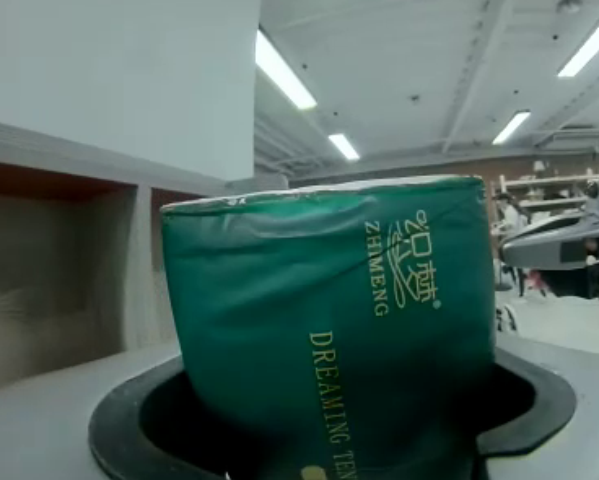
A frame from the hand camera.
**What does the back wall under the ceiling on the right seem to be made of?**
It seems to be made of brick, though it's blurry.

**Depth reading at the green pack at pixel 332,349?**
0.069 m

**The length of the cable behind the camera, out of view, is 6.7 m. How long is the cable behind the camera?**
6.7 m

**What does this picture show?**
A close view of a green package with gold lettering at a dark gripper, in a room with shelves and ceiling lights.

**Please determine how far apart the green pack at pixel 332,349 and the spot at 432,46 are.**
2.815 m

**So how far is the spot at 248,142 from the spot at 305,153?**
4.417 m

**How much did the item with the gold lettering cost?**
The photo can't show that.

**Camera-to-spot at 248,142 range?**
0.554 m

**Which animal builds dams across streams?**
The beaver

